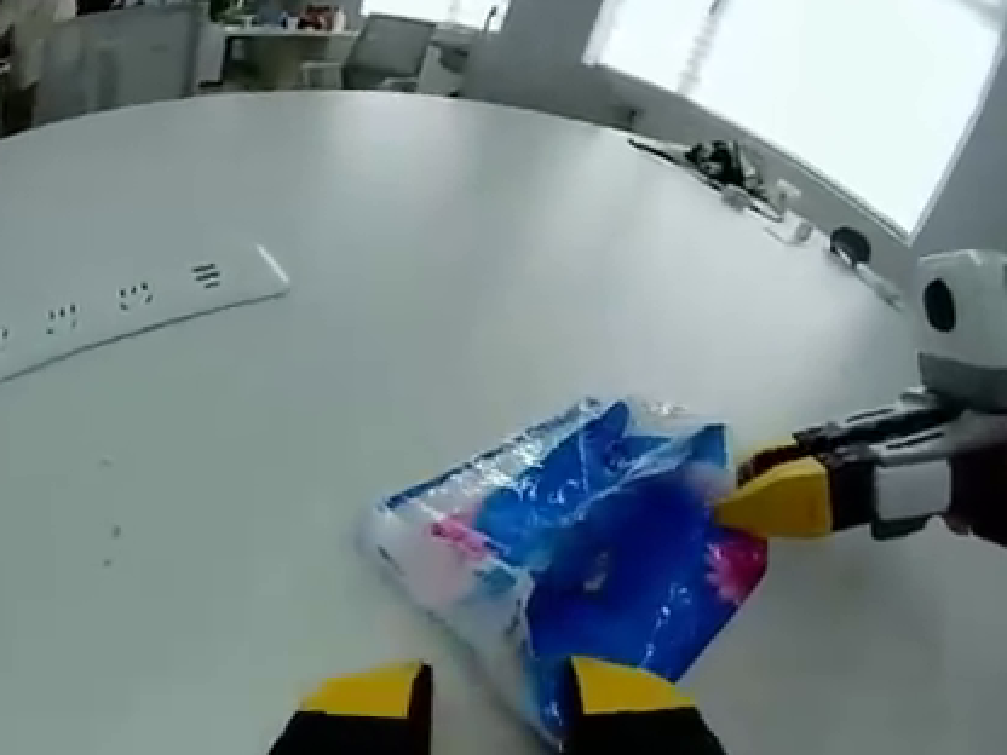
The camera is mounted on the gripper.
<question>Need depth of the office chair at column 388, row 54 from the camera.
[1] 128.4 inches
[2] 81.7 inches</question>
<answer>2</answer>
